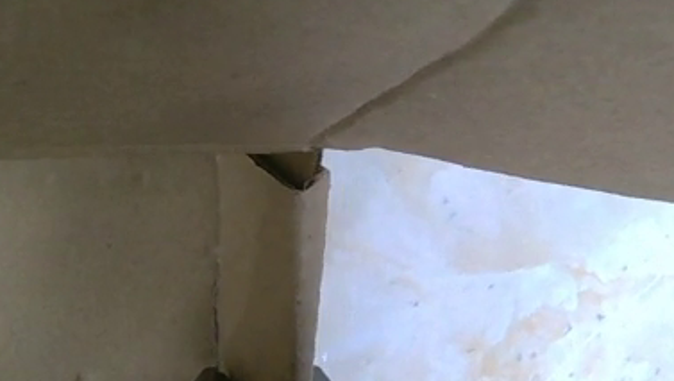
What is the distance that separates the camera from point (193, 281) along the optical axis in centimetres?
15.0

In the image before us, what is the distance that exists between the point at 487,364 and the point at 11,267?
0.363ft

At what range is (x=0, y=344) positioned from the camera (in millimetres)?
139

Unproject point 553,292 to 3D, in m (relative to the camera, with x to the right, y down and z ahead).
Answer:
(0.052, 0.025, 0.190)

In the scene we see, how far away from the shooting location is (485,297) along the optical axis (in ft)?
0.596

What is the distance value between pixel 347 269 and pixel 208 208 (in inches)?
1.39

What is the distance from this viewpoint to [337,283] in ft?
0.539

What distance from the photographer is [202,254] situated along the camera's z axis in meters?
0.149

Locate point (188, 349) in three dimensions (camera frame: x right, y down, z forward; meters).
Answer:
(-0.030, 0.032, 0.152)

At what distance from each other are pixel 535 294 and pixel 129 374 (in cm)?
9.7

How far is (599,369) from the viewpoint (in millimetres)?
200

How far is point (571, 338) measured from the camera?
195mm

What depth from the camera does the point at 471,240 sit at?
17.7 cm

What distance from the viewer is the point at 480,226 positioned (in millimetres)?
178

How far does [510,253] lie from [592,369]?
0.144 ft

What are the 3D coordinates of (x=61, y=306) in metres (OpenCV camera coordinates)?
(-0.052, 0.022, 0.141)
